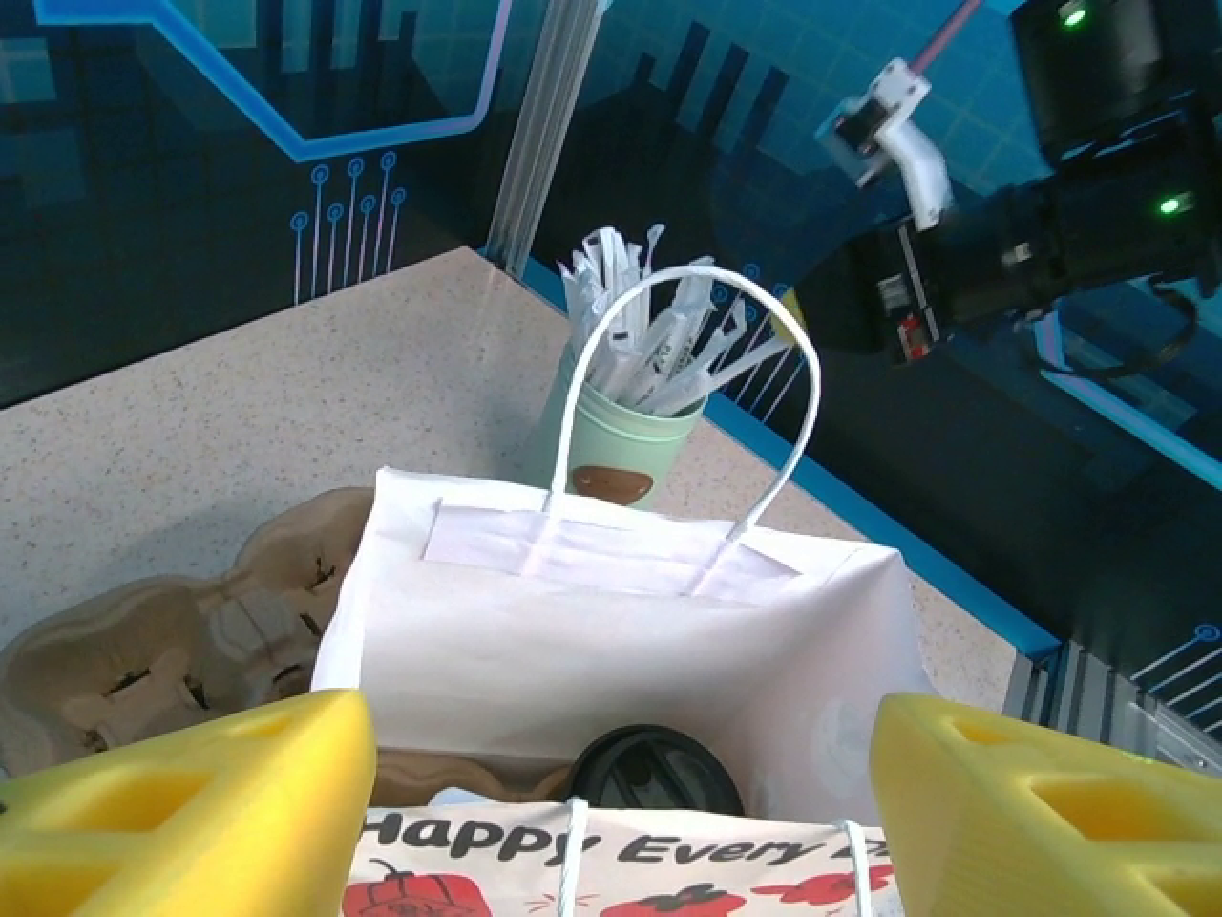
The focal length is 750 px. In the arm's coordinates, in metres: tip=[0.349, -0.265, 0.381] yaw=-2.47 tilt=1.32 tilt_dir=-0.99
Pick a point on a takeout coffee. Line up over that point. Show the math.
Takeout coffee: at (655, 774)
Going straight down, the gripper lands: below the picture
Gap right in the picture ~ 0.100 m
Gap up in the picture ~ 0.112 m
Picture right, in the arm's axes = (cos(yaw), sin(yaw)) = (cos(-2.47), sin(-2.47)) = (-0.783, -0.622)
Picture up, in the arm's axes = (-sin(yaw), cos(yaw)) = (0.622, -0.783)
Move = gap right * picture right + gap up * picture up = 0.100 * (-0.783, -0.622) + 0.112 * (0.622, -0.783) = (-0.009, -0.150) m
Target = tip + move = (0.349, -0.265) + (-0.009, -0.150) = (0.340, -0.415) m
Length of the move = sqrt((-0.009)**2 + (-0.150)**2) = 0.150 m
Already lined up (within 0.02 m)? 0.150 >= 0.02, so no
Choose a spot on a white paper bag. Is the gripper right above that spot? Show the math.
White paper bag: at (611, 631)
Going straight down, the gripper lands: below the picture
Gap right in the picture ~ 0.058 m
Gap up in the picture ~ 0.145 m
Picture right, in the arm's axes = (cos(yaw), sin(yaw)) = (cos(-2.47), sin(-2.47)) = (-0.783, -0.622)
Picture up, in the arm's axes = (-sin(yaw), cos(yaw)) = (0.622, -0.783)
Move = gap right * picture right + gap up * picture up = 0.058 * (-0.783, -0.622) + 0.145 * (0.622, -0.783) = (0.045, -0.150) m
Target = tip + move = (0.349, -0.265) + (0.045, -0.150) = (0.394, -0.415) m
Length of the move = sqrt(0.045**2 + (-0.150)**2) = 0.157 m
Lined up (within 0.02 m)? 0.157 >= 0.02, so no
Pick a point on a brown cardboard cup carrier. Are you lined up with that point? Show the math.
Brown cardboard cup carrier: at (151, 648)
Going straight down, the gripper lands: below the picture
Gap right in the picture ~ -0.148 m
Gap up in the picture ~ 0.162 m
Picture right, in the arm's axes = (cos(yaw), sin(yaw)) = (cos(-2.47), sin(-2.47)) = (-0.783, -0.622)
Picture up, in the arm's axes = (-sin(yaw), cos(yaw)) = (0.622, -0.783)
Move = gap right * picture right + gap up * picture up = -0.148 * (-0.783, -0.622) + 0.162 * (0.622, -0.783) = (0.217, -0.035) m
Target = tip + move = (0.349, -0.265) + (0.217, -0.035) = (0.566, -0.300) m
Length of the move = sqrt(0.217**2 + (-0.035)**2) = 0.220 m
Lined up (within 0.02 m)? 0.220 >= 0.02, so no
